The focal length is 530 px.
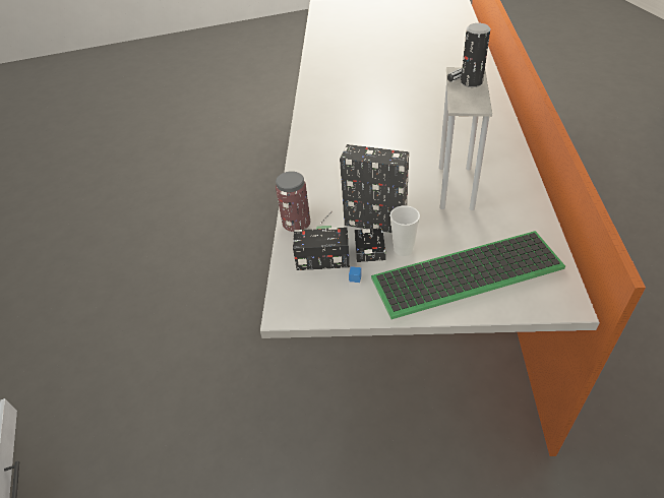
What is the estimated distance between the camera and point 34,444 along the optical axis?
1.712 m

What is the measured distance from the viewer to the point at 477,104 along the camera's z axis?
1.212 meters

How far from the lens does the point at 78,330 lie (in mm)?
2028

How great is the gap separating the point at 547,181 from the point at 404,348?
0.742 metres

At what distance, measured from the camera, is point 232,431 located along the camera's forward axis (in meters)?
1.690

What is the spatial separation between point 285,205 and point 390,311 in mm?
379

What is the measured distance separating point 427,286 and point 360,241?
20.5 cm

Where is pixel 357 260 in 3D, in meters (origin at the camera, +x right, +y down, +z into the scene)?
(0.062, 0.028, 1.287)

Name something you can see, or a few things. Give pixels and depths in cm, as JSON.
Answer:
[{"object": "cup", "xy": [404, 232], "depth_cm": 122.9}, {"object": "jar", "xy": [293, 200], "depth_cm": 130.4}, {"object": "can", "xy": [475, 55], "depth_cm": 120.7}, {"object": "keyboard", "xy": [465, 273], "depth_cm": 121.7}]

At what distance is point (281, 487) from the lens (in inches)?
61.12

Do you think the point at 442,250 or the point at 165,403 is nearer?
the point at 442,250

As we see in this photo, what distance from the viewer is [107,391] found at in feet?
6.002

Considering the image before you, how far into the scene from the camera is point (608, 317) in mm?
1141

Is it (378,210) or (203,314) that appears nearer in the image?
(378,210)

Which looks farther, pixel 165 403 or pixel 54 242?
pixel 54 242

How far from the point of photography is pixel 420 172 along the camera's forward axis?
60.20 inches

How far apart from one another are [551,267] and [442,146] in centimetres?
46.5

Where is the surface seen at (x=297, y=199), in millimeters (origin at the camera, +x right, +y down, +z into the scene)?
(-83, -120, 1306)
